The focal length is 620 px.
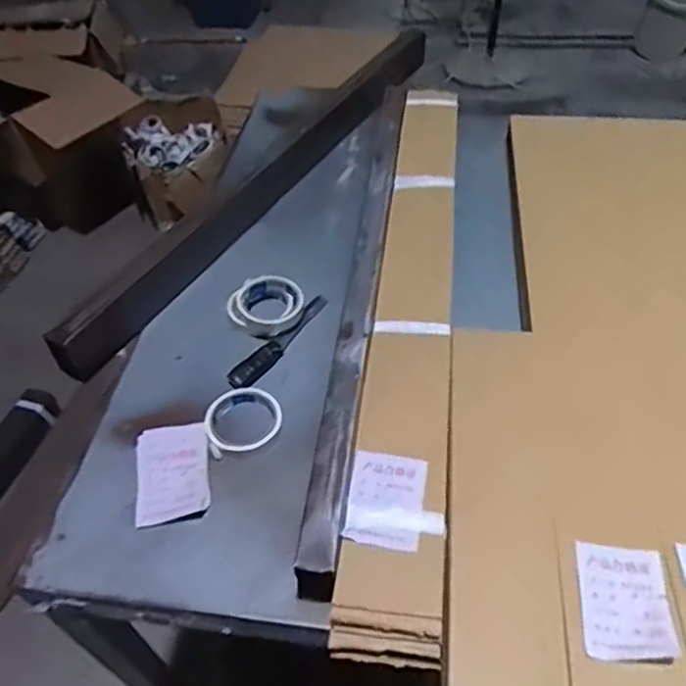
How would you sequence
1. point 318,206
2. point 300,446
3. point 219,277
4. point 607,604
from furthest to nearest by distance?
1. point 318,206
2. point 219,277
3. point 300,446
4. point 607,604

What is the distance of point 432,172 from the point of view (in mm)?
1106

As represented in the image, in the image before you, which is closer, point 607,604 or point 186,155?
point 607,604

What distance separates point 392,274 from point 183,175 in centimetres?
188.5

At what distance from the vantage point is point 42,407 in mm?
1722

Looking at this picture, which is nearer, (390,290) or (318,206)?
(390,290)

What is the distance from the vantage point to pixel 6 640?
138.2 cm

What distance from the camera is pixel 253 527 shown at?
2.184 feet

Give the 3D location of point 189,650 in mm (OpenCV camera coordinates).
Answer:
(-226, 454, 921)

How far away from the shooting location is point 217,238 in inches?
39.51

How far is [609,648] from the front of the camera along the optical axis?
0.54 metres

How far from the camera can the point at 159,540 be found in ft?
2.22

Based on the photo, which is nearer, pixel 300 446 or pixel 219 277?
pixel 300 446

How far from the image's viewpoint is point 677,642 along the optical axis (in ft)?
1.75

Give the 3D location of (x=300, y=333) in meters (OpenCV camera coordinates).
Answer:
(-0.061, -0.013, 0.898)

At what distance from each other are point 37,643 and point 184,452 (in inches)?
37.59

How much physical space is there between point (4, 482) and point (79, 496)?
1.14 meters

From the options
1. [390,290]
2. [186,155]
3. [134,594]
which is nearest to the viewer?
[134,594]

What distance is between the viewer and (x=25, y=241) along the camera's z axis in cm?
232.1

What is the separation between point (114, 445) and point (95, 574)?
0.542 ft

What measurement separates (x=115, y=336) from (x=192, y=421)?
0.19 meters

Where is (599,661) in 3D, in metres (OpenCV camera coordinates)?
(0.219, 0.272, 0.534)

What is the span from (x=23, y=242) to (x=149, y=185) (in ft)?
1.69
